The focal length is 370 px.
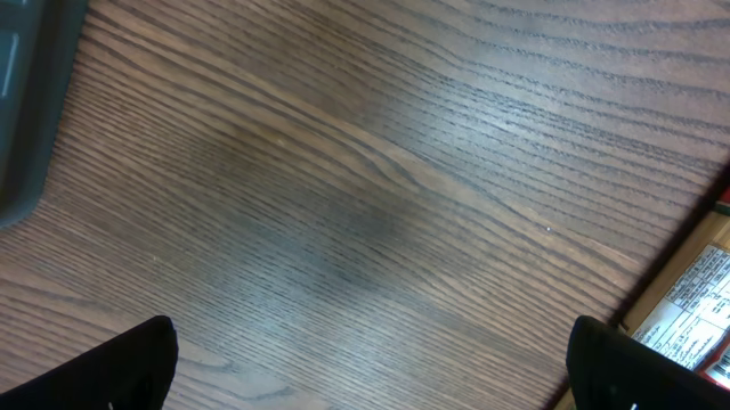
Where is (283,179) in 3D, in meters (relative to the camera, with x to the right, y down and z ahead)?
(-0.044, -0.014, 0.196)

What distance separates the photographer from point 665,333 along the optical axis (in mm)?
181

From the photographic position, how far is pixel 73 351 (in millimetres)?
229

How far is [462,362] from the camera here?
0.721ft

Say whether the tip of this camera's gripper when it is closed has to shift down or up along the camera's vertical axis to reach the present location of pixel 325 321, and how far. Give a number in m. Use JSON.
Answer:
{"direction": "down", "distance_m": 0.034}

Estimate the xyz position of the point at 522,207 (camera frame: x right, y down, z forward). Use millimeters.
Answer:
(83, 1, 195)

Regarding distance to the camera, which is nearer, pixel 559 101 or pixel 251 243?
pixel 559 101

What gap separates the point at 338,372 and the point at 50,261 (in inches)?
7.14

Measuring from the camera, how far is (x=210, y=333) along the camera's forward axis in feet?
0.73

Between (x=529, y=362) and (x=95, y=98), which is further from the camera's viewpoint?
(x=529, y=362)

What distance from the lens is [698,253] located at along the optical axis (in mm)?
179

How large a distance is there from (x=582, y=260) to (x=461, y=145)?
0.09m

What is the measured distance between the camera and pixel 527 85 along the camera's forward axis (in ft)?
0.59

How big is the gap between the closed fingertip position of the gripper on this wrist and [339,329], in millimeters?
129

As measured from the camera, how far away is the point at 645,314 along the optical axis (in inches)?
7.47

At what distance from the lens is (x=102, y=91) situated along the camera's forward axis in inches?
7.44

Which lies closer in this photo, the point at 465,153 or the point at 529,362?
the point at 465,153

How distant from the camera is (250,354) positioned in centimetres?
22.4

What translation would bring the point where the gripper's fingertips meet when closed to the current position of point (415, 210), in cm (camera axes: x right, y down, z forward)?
(2.7, -3.1, 10.2)

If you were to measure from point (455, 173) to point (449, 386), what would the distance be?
5.15 inches

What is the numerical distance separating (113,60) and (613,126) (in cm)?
25.3

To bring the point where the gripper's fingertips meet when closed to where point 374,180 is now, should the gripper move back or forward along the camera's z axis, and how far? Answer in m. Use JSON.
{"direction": "forward", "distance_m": 0.099}

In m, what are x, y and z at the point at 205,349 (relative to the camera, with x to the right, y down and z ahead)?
(-0.098, 0.087, 0.225)

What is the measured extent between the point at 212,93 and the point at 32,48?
7.5cm

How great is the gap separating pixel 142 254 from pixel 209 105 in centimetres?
9.5
